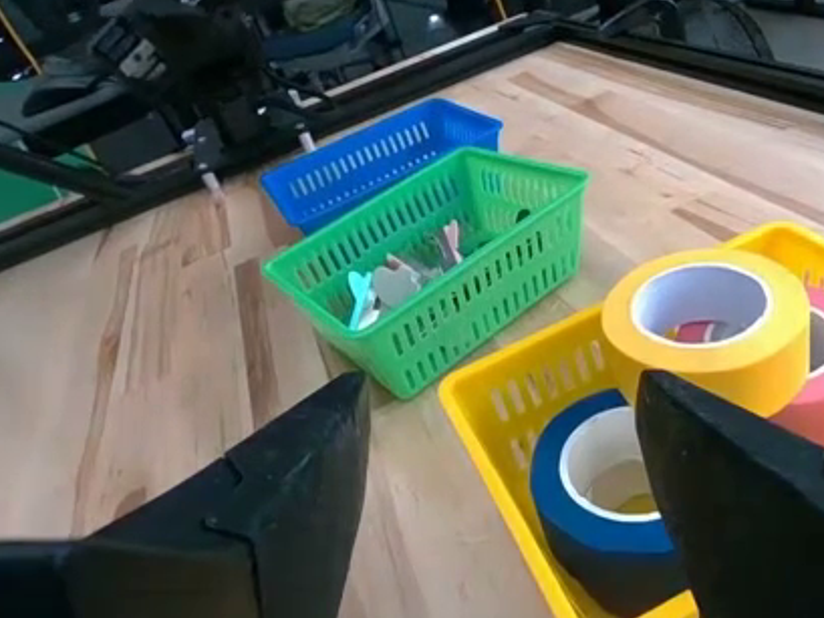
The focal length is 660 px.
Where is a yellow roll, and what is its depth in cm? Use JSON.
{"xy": [714, 284], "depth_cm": 21.7}
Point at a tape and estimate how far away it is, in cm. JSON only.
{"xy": [589, 484], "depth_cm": 20.2}
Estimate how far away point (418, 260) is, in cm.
39.6
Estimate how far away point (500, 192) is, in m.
0.396
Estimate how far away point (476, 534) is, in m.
0.248
